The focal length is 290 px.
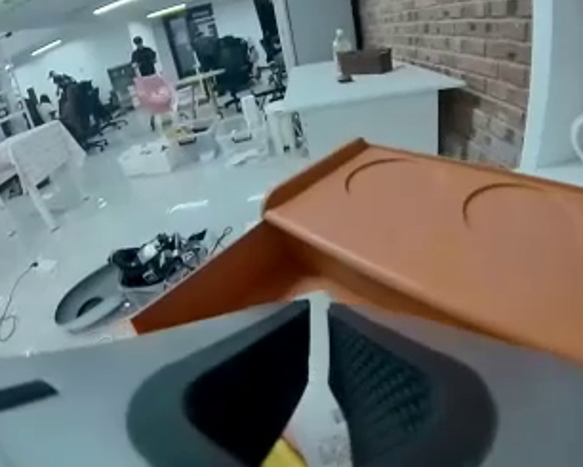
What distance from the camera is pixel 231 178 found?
88.35 inches

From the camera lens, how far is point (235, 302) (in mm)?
234

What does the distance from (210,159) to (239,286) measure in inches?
103.54

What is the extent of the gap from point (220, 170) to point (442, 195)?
93.19 inches

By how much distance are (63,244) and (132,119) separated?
124.20 inches

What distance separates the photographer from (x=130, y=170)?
8.891 feet

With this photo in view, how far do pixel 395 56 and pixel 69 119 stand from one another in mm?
4428

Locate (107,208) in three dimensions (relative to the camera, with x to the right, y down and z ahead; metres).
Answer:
(-1.541, -0.151, 2.245)

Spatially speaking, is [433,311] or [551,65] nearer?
[433,311]

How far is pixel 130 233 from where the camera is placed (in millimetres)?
1867

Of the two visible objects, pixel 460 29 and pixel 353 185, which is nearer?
pixel 353 185

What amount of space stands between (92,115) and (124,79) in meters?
0.855

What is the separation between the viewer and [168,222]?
1.898m

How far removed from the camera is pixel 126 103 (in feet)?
14.088

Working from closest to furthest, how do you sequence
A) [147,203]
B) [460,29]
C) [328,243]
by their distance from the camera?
[328,243] < [460,29] < [147,203]

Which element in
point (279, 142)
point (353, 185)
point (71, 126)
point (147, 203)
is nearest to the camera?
point (353, 185)

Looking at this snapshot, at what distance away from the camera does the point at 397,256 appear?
0.165m

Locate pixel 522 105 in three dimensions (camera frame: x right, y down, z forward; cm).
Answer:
(60.4, -30.6, 55.9)

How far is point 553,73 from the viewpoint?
7.82 inches

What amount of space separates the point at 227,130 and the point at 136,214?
124.1 cm

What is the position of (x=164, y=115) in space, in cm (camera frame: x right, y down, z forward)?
(-177.5, -154.7, 359.1)

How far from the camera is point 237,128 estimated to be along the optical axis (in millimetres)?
2766

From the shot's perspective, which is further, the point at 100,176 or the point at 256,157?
the point at 100,176
